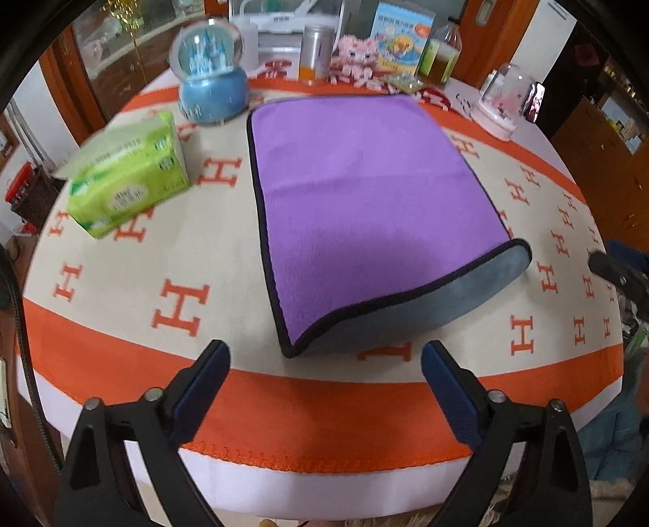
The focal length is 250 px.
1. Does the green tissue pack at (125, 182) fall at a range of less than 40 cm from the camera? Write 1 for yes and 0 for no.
1
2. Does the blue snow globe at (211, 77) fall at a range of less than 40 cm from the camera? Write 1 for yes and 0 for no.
1
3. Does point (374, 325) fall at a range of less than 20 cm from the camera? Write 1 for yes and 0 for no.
1
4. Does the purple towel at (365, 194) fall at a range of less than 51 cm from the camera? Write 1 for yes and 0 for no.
1
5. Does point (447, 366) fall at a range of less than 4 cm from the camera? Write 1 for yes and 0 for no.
0
